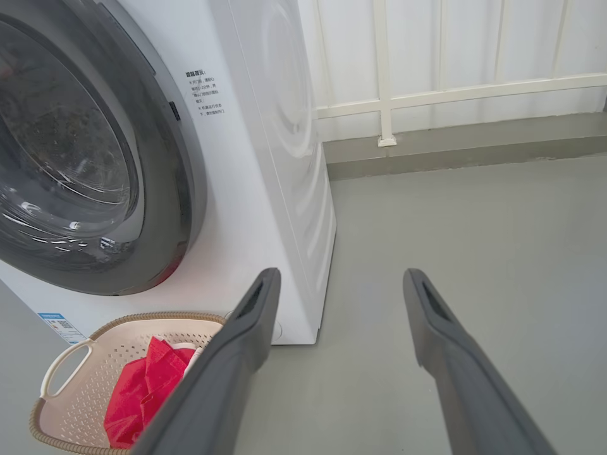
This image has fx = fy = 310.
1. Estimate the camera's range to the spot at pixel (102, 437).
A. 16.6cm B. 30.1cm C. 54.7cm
C
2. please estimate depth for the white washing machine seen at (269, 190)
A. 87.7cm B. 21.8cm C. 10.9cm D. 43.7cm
D
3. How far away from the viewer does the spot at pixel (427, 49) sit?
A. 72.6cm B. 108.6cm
B
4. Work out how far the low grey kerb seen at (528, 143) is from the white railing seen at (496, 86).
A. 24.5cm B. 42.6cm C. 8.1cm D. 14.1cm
A
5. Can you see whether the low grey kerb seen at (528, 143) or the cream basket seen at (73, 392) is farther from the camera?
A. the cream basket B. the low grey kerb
B
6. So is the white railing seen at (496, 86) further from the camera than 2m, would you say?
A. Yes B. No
B
